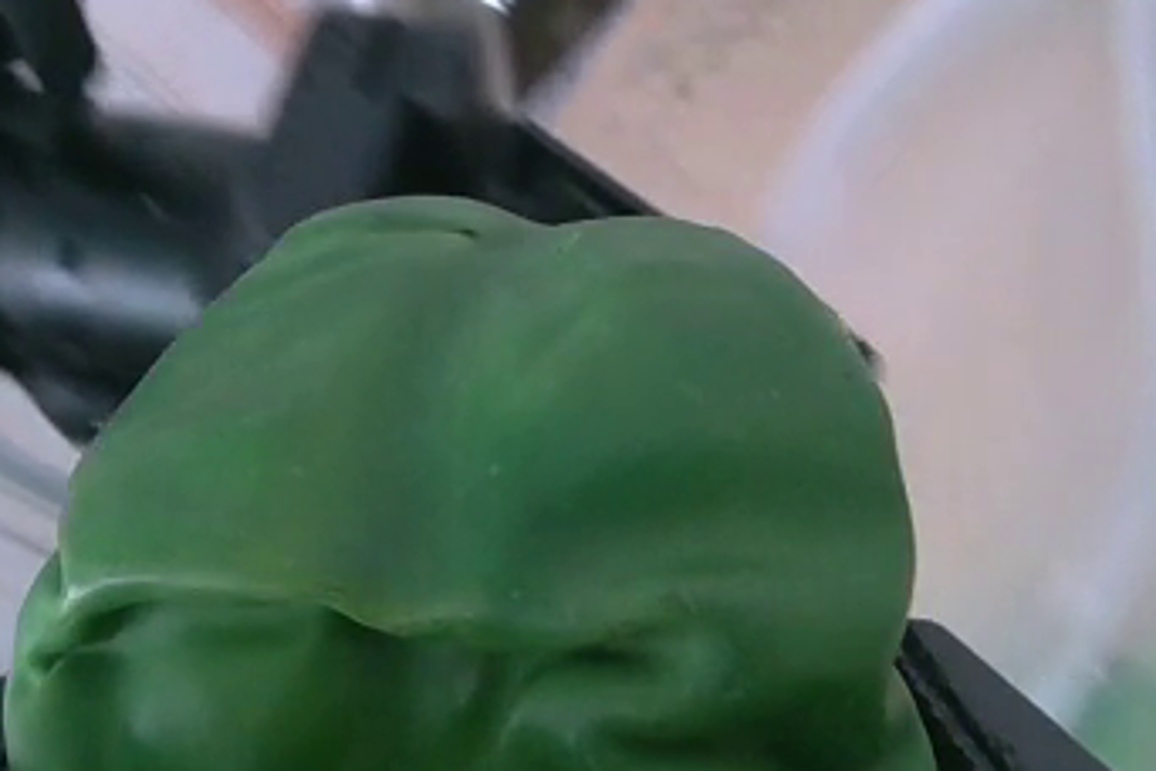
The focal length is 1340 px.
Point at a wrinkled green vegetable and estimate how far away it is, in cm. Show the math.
Position in the image: (458, 711)
Opposite edges: (21, 628), (900, 628)
Size in pixels = 900 - 21 = 879 px
Actual size: about 5.3 cm
Depth = focal length * actual size / size in pixels = 1340 * 5.3 / 879 = 8.1 cm
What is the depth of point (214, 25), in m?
0.774
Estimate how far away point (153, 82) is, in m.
0.758
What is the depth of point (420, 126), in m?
0.219
